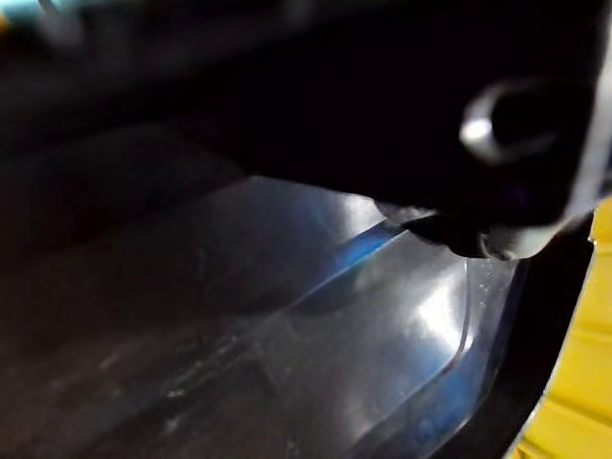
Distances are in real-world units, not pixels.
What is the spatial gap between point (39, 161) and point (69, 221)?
0.62 inches

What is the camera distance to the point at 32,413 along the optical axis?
0.262 feet

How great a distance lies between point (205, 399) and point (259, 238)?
5.7cm

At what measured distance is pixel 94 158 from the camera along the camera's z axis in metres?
0.079

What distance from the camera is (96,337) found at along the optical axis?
8.5cm

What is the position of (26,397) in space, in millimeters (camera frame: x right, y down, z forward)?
(-76, 40, 79)

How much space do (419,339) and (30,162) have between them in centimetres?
16.3

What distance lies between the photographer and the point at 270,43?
2.38 inches

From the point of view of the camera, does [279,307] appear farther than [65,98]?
Yes

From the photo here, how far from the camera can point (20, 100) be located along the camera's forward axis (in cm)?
6.6

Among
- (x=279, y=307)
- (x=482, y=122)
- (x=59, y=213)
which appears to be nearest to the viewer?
(x=482, y=122)

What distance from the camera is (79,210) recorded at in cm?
7.9

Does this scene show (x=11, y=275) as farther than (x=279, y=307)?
No

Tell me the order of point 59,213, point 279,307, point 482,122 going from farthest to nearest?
point 279,307, point 59,213, point 482,122

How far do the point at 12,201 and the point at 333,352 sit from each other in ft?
0.367

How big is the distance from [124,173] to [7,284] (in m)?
0.039

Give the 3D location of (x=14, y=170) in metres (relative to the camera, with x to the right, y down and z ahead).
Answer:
(-0.072, -0.018, 0.072)

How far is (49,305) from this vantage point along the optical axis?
0.259ft

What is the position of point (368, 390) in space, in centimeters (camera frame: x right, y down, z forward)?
(2.6, 6.7, 13.9)

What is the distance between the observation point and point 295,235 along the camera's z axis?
109 mm

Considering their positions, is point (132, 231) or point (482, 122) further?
point (132, 231)

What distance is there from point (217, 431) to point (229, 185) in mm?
85

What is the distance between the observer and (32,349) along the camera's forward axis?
78 millimetres
